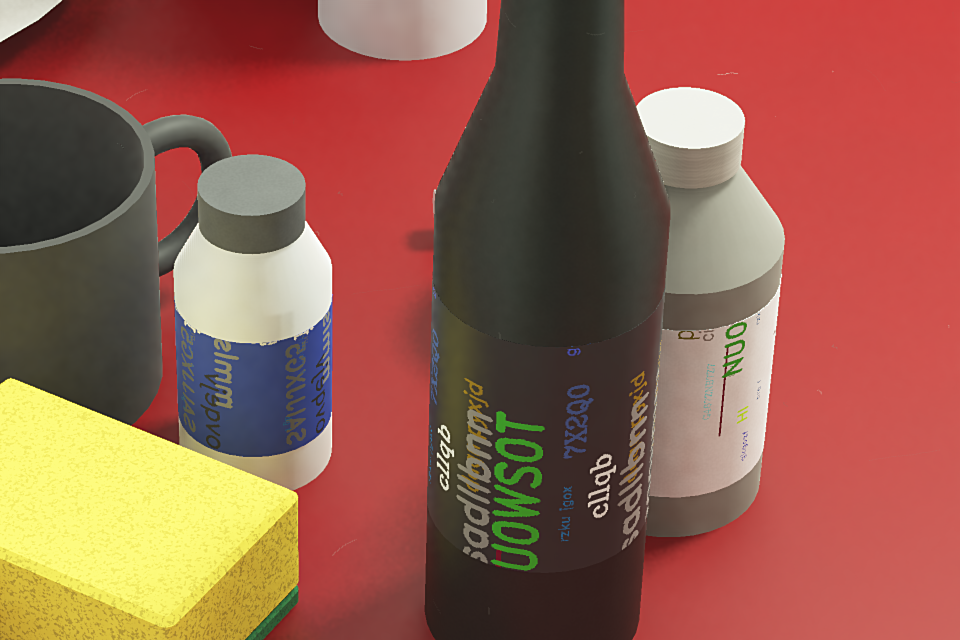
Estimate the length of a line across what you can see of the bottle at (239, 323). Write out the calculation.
Physical size ~ 4.4 cm
Opposite edges: (175, 323), (331, 323)
Size in the image = 331 - 175 = 156 px
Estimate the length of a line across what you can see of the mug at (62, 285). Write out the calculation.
Physical size ~ 9.0 cm
Opposite edges: (32, 385), (119, 106)
Size in the image = sqrt((119 - 32)**2 + (385 - 106)**2) = 292 px
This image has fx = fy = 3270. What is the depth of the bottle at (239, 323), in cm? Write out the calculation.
Depth = focal length * physical size / size in the image = 3270 * 4.4 / 156 = 92.2 cm
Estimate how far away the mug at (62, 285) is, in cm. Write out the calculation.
Depth = focal length * physical size / size in the image = 3270 * 9.0 / 292 = 100.8 cm
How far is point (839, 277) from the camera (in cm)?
104.2
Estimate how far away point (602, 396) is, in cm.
83.2
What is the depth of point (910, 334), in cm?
101.8
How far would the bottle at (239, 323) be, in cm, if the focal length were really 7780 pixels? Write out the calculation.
Depth = focal length * physical size / size in the image = 7780 * 4.4 / 156 = 219.4 cm
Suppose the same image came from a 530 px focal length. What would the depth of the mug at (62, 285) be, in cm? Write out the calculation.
Depth = focal length * physical size / size in the image = 530 * 9.0 / 292 = 16.3 cm
